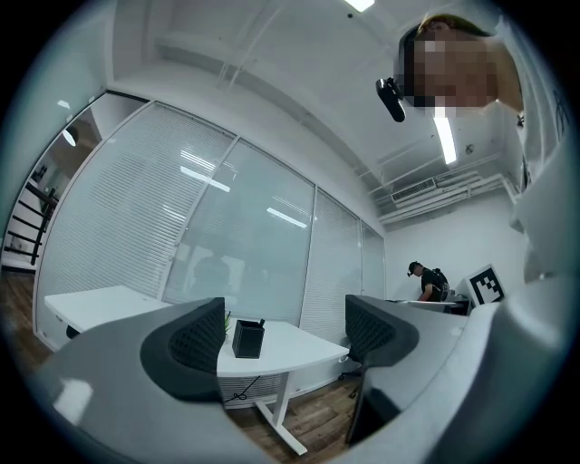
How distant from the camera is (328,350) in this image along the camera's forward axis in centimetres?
52.6

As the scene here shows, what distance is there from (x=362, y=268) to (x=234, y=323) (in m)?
1.872

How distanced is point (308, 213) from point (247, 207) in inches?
26.98

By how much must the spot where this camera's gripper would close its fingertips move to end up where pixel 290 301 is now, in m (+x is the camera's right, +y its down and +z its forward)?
(-0.001, 0.546, 0.988)

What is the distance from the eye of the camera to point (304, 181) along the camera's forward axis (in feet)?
5.247

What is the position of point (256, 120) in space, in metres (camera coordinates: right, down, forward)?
(-0.410, -1.357, 1.375)

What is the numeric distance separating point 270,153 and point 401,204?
8.997 ft

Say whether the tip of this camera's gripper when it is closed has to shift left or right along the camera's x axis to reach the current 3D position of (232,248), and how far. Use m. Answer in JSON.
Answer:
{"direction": "left", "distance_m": 0.422}

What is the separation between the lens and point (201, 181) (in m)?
0.910

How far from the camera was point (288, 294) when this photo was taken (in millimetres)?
1106

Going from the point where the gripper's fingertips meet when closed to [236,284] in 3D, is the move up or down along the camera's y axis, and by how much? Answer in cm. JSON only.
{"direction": "down", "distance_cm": 31.8}

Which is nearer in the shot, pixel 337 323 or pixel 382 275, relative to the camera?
pixel 337 323

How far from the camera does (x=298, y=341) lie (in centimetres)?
61.9

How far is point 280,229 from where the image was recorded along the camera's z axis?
1.224m

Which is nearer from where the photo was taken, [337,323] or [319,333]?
[319,333]

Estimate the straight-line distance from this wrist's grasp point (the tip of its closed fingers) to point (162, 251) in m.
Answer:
0.975

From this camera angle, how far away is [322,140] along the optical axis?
7.136 ft

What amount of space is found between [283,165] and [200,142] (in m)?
0.872

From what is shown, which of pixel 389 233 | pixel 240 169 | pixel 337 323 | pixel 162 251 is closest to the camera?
pixel 162 251

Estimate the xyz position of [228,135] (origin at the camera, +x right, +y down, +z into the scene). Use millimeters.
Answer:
(-611, -970, 1140)

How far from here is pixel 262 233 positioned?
3.647 feet

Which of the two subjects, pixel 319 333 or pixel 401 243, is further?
pixel 401 243

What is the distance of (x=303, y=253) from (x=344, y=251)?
0.730m

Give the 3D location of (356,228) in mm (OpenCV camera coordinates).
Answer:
(1078, -47, 2069)

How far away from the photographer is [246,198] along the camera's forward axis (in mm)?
1103

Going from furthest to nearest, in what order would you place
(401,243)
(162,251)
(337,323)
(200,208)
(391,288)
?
1. (401,243)
2. (391,288)
3. (337,323)
4. (200,208)
5. (162,251)

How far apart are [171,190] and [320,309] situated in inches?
64.92
